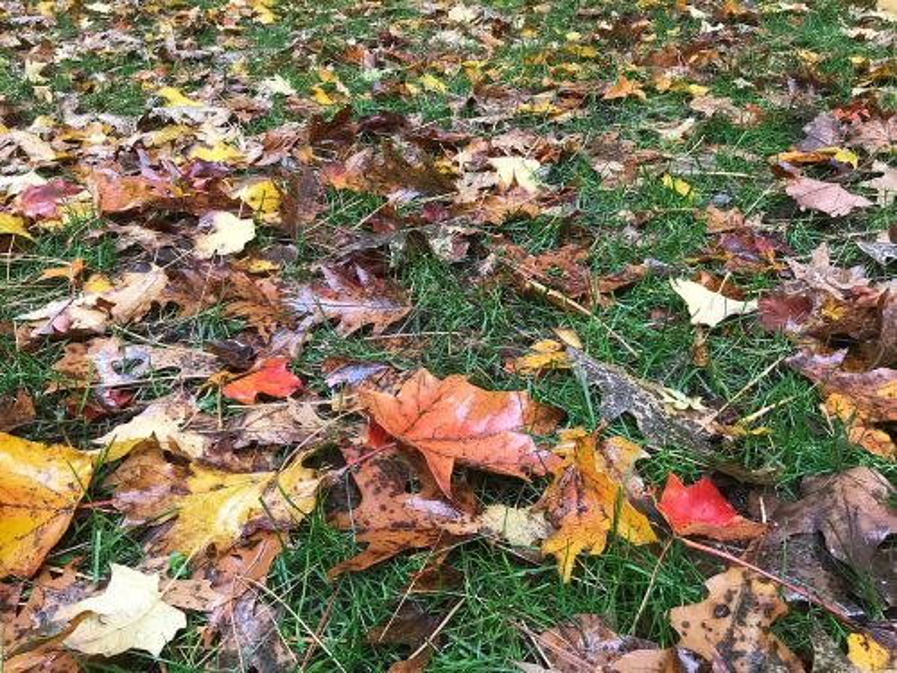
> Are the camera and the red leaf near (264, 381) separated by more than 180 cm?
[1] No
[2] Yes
1
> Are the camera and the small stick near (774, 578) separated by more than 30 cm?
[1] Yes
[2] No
1
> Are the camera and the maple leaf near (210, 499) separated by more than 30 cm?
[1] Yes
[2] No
1
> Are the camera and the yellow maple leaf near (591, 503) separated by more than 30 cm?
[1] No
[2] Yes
2
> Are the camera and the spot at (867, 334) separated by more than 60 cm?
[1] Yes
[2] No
1
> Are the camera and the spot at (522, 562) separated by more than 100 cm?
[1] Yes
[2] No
2
